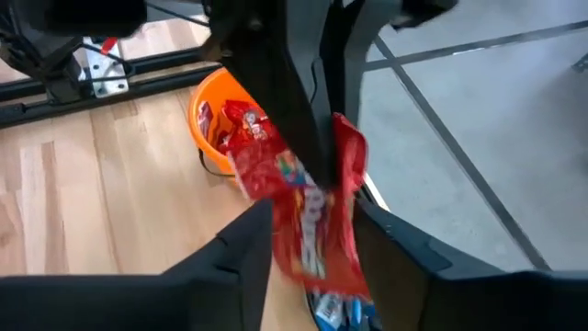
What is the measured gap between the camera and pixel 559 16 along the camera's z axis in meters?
2.486

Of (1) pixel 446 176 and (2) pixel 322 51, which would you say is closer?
(2) pixel 322 51

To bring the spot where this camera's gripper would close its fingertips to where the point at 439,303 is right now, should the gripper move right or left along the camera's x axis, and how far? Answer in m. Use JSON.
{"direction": "right", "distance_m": 0.018}

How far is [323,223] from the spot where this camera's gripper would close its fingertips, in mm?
30

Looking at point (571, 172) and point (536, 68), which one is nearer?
point (571, 172)

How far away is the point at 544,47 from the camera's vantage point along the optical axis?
2.238 metres

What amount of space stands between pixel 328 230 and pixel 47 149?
49.8 cm

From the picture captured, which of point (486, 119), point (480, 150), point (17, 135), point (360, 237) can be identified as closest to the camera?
point (360, 237)

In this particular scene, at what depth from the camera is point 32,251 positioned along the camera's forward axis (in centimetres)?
37.9

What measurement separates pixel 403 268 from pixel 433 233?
4.831 ft

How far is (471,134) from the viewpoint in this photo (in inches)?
67.52

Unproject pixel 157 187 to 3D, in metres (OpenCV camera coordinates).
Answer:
(-0.201, 0.033, 0.443)

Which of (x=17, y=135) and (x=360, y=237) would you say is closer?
(x=360, y=237)

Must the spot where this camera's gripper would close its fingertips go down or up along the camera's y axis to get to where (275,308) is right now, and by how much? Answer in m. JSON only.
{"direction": "down", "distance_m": 0.169}

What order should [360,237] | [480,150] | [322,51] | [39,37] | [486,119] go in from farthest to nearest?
[486,119], [480,150], [39,37], [322,51], [360,237]

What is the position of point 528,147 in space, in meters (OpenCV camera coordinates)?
(1.379, -0.099, 1.729)

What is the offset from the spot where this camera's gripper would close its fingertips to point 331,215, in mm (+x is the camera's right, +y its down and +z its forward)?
(7, 4, 25)

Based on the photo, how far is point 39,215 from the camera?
0.400m

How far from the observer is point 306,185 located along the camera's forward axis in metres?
0.147

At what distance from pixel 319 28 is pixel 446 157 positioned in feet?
5.576

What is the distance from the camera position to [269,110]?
0.133 metres

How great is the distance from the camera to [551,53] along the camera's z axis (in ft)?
7.229

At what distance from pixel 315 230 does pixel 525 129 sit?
2185 mm

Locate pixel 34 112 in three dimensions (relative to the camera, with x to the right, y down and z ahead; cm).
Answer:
(-39.6, -7.9, 45.3)

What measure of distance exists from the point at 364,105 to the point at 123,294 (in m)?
1.753

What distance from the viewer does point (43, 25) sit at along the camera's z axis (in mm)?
96

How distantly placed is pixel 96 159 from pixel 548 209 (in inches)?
77.54
